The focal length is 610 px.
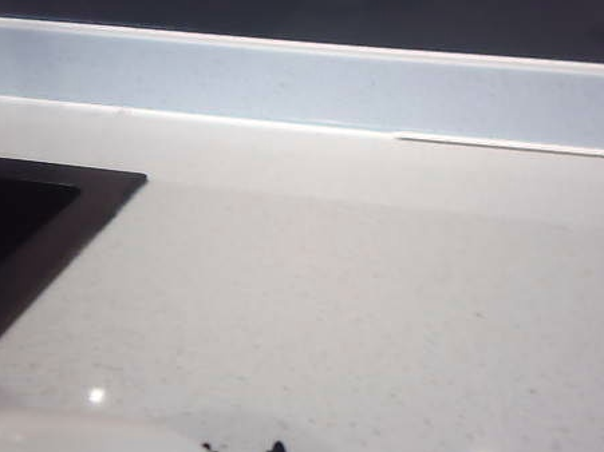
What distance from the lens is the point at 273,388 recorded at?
0.648 feet

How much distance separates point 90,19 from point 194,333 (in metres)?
0.292

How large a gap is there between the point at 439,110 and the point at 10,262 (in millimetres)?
270

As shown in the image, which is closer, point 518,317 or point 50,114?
point 518,317

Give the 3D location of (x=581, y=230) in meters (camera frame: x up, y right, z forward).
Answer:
(-0.002, 0.140, 0.306)

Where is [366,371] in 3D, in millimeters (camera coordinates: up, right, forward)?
(-50, 22, 208)

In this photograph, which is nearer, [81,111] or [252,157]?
[252,157]

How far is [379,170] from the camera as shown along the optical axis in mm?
362

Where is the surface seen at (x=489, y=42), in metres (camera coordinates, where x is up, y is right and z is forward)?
(0.117, 0.119, 0.391)

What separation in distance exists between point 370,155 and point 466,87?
76 millimetres

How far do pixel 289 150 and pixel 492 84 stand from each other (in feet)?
0.439

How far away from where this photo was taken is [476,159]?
383 millimetres

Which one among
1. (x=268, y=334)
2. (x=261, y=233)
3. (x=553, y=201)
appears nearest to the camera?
(x=268, y=334)

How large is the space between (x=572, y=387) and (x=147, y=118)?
32.2 cm

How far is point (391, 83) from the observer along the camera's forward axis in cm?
39.4

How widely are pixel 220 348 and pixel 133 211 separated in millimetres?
115

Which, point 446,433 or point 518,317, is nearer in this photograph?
point 446,433

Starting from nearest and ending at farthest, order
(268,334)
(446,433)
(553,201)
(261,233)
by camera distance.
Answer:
1. (446,433)
2. (268,334)
3. (261,233)
4. (553,201)

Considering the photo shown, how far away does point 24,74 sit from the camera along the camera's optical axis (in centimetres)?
43.0

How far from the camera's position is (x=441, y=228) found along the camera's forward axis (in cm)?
30.2

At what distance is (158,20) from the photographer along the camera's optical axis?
1.366ft

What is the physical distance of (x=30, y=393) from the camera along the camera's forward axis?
7.48 inches

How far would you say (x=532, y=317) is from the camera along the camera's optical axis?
0.239 metres
